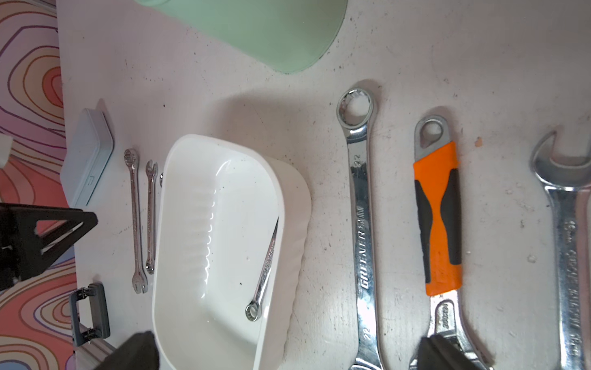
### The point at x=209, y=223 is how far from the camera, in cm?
I'd estimate 35.2 centimetres.

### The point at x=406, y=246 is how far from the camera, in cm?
I'd estimate 22.0 centimetres.

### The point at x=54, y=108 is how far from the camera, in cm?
I'd estimate 64.2 centimetres.

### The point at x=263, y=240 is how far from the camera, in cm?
I'd estimate 30.3 centimetres.

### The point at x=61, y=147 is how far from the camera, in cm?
I'd estimate 65.1 centimetres.

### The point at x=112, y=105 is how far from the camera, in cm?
I'd estimate 49.7 centimetres.

